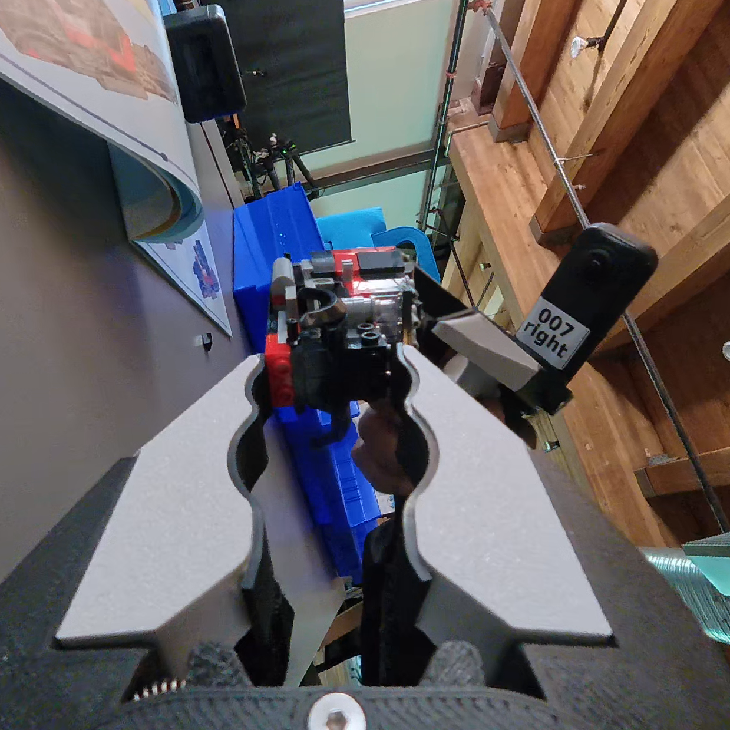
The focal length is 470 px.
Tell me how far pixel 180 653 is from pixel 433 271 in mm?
894

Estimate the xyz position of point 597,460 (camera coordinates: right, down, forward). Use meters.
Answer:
(1.903, 0.823, 4.009)

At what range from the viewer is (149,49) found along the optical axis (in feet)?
0.61

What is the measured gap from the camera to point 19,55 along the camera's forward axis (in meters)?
0.13

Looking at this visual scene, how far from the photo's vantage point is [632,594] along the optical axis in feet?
0.22

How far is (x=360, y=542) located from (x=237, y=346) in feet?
1.65

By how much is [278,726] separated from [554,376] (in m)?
0.20

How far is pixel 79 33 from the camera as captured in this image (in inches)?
5.98

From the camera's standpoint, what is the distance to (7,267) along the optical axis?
0.374 ft

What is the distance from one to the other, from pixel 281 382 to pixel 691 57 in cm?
394.2

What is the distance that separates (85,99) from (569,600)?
178mm

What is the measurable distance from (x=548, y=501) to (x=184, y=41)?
48.0cm

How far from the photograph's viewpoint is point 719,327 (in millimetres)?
3235

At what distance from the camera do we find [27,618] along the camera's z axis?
0.06 metres

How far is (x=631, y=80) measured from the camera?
3165mm

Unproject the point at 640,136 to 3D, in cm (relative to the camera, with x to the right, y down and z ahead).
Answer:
(188.9, -155.1, 359.3)

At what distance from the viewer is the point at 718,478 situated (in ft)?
10.10

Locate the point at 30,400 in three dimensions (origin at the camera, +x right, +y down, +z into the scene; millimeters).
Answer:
(-80, 9, 107)
